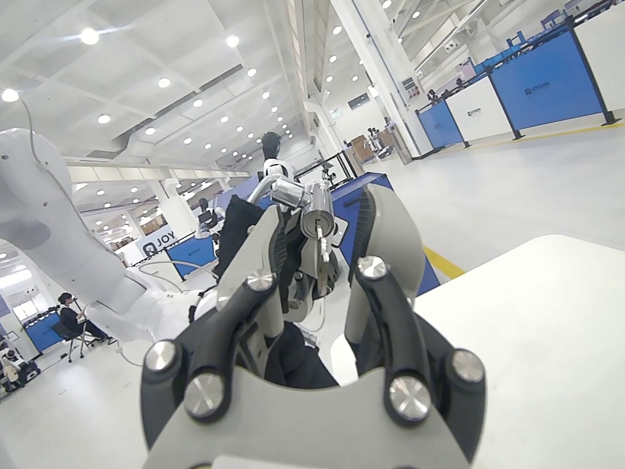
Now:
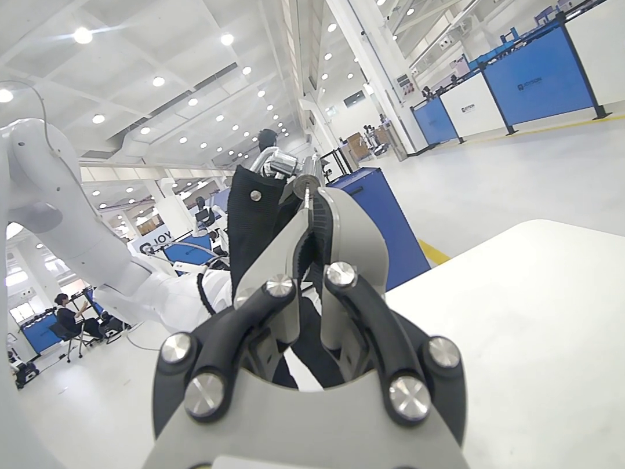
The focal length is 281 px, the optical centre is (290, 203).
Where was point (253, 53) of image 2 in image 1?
[258, 55]
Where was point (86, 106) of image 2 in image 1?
[92, 106]
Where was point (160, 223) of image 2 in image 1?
[164, 223]
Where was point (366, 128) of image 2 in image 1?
[370, 131]
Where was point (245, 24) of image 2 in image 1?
[251, 26]
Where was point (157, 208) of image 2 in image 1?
[161, 208]
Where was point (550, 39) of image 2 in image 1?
[558, 43]
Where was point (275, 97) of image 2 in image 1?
[280, 98]
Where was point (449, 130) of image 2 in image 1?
[454, 133]
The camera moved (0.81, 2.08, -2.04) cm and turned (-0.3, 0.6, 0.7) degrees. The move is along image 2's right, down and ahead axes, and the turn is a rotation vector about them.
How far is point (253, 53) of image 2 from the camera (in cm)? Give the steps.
In image 1: (258, 55)
Lens distortion: small
With the camera's turn undone = (258, 55) rotated by (0.3, -0.6, -0.7) degrees = (253, 53)
Shift in x = 253 - 253 = 0 px, too small to triangulate
Estimated depth ≈ 561.7 cm
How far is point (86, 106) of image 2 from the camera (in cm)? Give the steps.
In image 1: (92, 106)
Lens distortion: too large to triangulate
Estimated depth ≈ 433.9 cm
